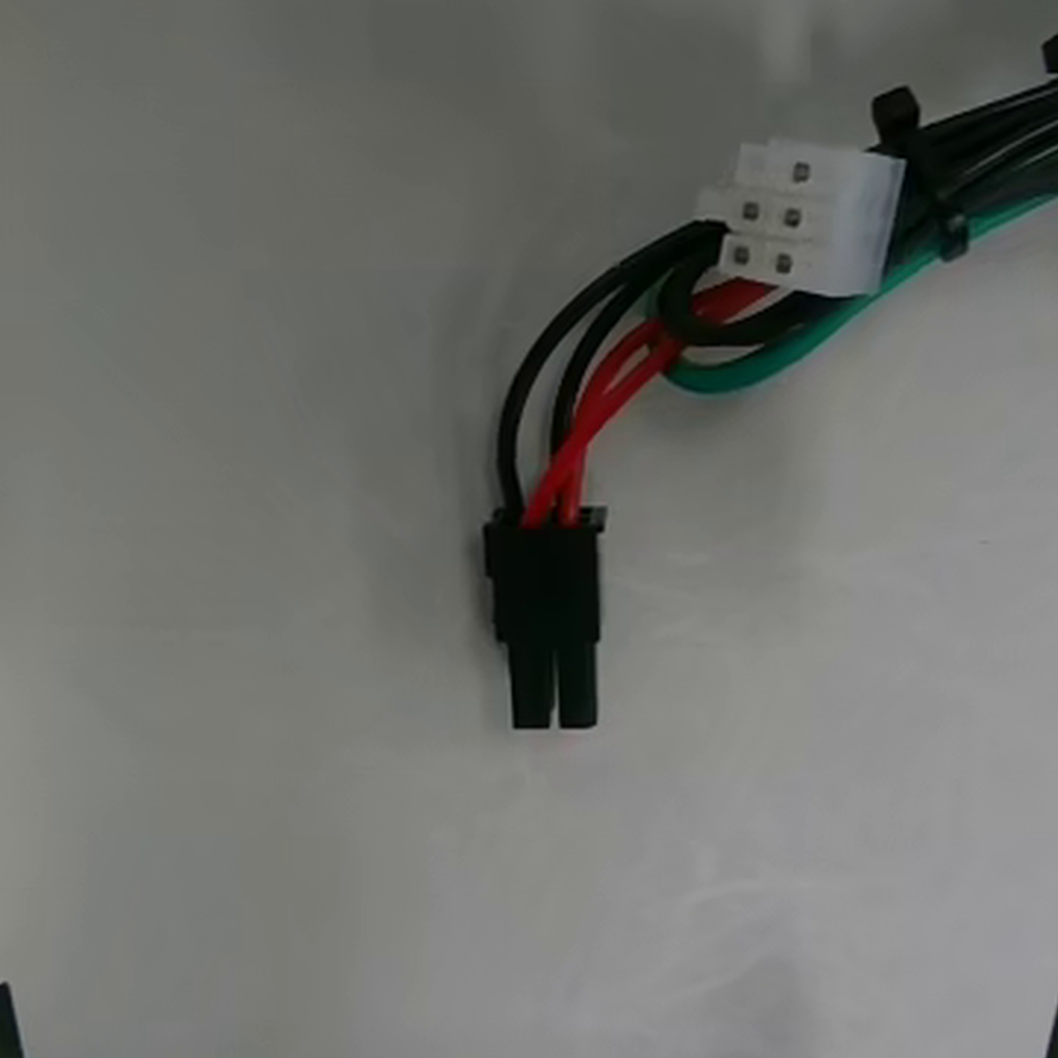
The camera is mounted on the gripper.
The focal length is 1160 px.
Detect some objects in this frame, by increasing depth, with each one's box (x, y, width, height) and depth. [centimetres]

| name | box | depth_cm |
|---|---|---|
| white plastic connector | [697, 141, 208, 156] | 10.8 |
| black cable connector | [482, 508, 123, 221] | 13.6 |

